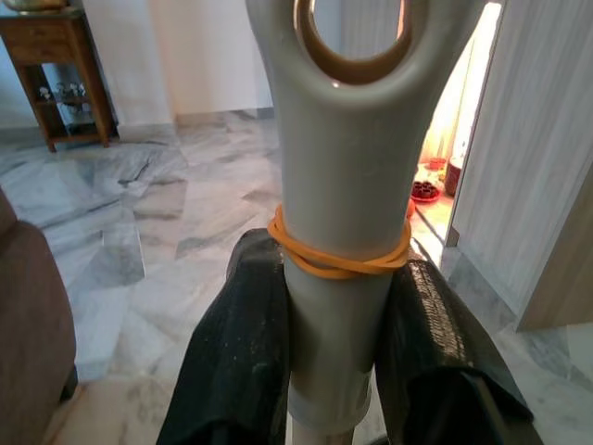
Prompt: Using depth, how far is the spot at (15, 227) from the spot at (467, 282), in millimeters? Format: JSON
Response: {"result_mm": 1183}

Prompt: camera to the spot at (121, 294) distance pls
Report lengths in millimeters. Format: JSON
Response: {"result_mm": 1147}

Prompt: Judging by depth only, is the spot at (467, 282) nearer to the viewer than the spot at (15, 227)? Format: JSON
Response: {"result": false}

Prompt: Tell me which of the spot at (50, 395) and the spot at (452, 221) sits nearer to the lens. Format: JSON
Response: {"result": "spot at (50, 395)"}

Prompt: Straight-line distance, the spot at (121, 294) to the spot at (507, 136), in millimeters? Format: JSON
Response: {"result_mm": 1167}

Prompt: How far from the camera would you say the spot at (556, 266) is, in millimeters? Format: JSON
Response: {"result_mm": 873}

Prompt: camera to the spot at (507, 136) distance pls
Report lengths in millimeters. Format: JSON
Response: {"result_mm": 947}

